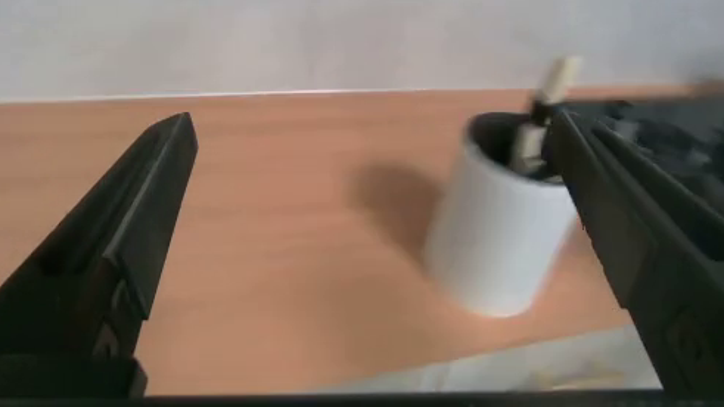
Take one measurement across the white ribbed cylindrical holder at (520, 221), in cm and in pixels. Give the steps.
True span: about 13.6 cm
Edges: (445, 194), (565, 237)
Span in the image = sqrt((565 - 445)^2 + (237 - 194)^2) = 127 px
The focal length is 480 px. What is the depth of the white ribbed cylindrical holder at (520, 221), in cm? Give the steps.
Distance = focal length * true span / span in the image = 480 * 13.6 / 127 = 51.4 cm
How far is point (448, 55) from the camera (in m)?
1.043
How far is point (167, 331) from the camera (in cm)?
49.4
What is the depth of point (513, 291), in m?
0.551
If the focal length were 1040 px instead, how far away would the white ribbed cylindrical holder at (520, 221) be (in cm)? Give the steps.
Distance = focal length * true span / span in the image = 1040 * 13.6 / 127 = 111.4 cm
